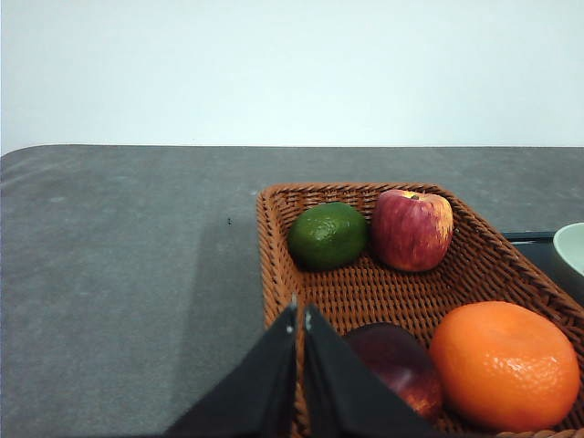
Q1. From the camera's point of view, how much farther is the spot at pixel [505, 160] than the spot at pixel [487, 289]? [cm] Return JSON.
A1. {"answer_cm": 40.3}

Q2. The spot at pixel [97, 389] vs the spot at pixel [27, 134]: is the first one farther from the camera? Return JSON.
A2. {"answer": false}

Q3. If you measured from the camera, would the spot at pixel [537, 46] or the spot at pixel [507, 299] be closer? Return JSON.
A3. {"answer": "spot at pixel [507, 299]"}

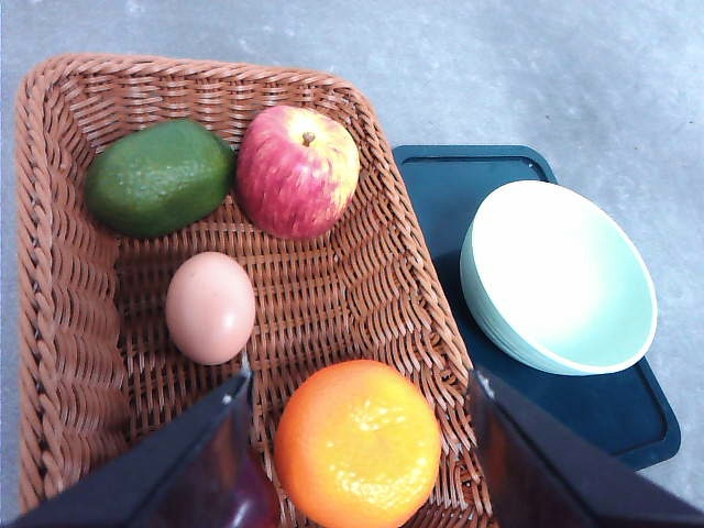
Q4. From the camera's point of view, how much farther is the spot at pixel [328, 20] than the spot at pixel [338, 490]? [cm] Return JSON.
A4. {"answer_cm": 25.2}

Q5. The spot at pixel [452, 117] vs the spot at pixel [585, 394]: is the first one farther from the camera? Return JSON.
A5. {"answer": true}

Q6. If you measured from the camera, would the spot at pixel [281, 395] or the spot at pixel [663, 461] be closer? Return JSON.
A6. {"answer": "spot at pixel [281, 395]"}

